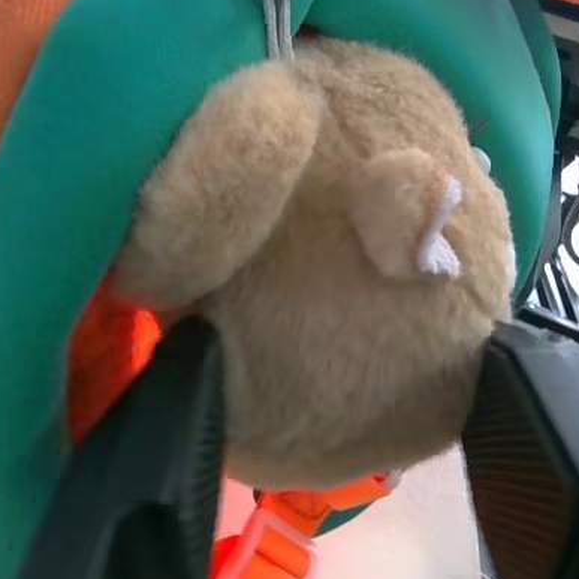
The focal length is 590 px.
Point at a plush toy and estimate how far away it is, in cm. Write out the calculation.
Pixel: (331, 331)
Endpoints: (216, 83), (442, 451)
Span in pixels = √((442 - 216)² + (451 - 83)²) = 432 px
Actual span ≈ 6.4 cm
Depth = focal length × actual span / span in pixels = 590 × 6.4 / 432 = 8.7 cm
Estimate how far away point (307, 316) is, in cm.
8.6
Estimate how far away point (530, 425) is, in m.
0.070
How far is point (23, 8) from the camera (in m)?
0.070
